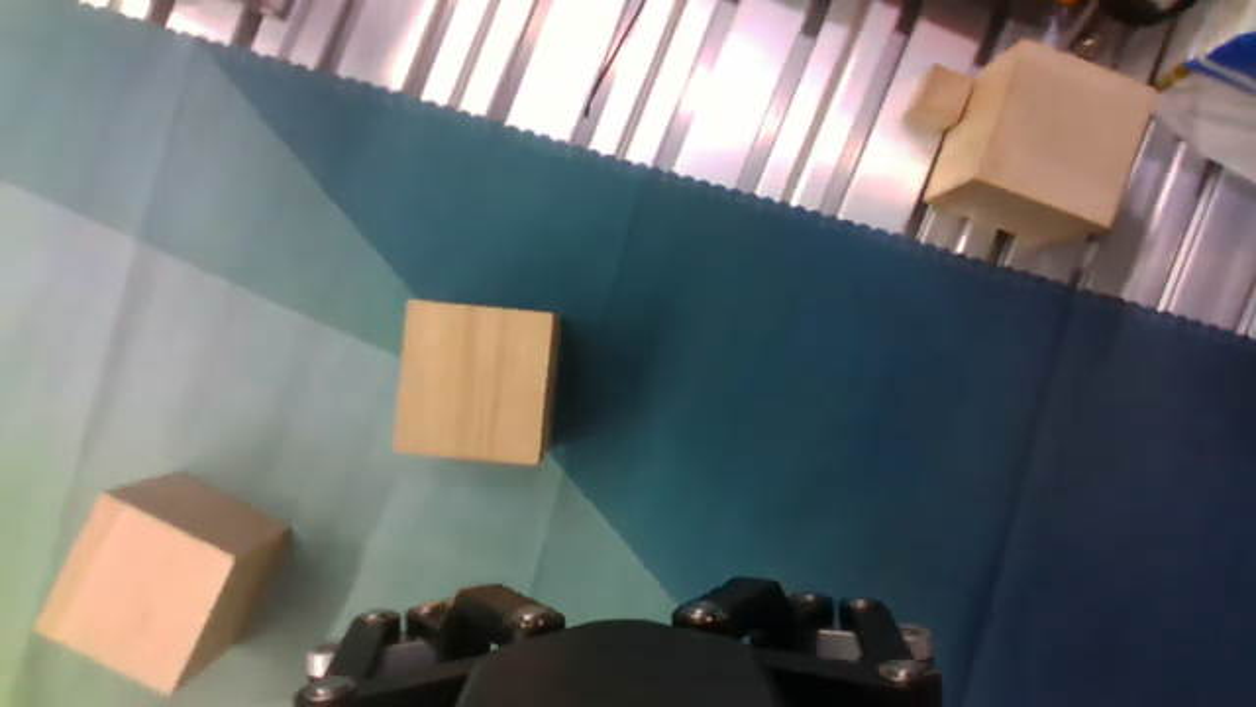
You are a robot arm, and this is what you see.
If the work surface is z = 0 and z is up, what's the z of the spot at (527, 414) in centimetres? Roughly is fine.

approximately 6 cm

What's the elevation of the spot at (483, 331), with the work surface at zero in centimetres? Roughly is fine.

approximately 6 cm

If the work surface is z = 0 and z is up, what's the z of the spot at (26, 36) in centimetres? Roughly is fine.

approximately 0 cm

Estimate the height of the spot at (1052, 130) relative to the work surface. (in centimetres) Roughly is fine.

approximately 6 cm

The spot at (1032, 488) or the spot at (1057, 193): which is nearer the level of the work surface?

the spot at (1032, 488)

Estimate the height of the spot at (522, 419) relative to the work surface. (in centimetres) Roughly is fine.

approximately 6 cm

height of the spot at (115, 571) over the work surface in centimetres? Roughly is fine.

approximately 6 cm

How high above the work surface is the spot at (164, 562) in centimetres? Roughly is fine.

approximately 6 cm

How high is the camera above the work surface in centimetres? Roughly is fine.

approximately 40 cm

